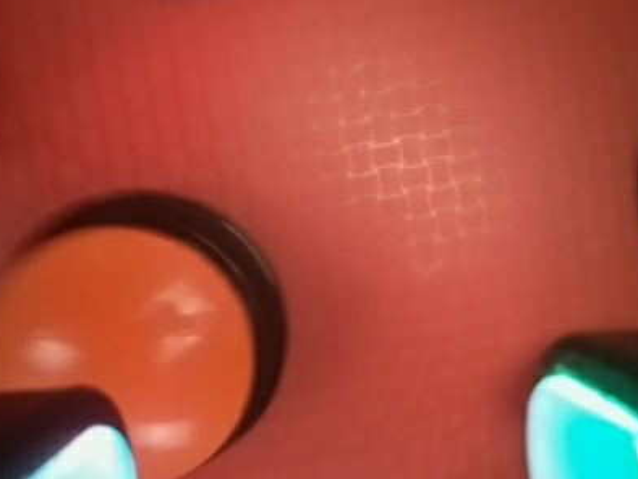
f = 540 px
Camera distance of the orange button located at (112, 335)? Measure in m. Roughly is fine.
0.14m.
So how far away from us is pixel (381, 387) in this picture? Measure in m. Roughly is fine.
0.17m.
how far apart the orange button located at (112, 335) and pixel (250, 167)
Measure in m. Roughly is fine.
0.06m.
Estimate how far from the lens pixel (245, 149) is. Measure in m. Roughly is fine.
0.17m.
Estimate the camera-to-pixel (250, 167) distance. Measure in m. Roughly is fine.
0.17m.
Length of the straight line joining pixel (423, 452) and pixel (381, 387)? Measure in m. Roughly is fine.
0.03m.
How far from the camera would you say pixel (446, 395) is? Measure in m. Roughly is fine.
0.17m.
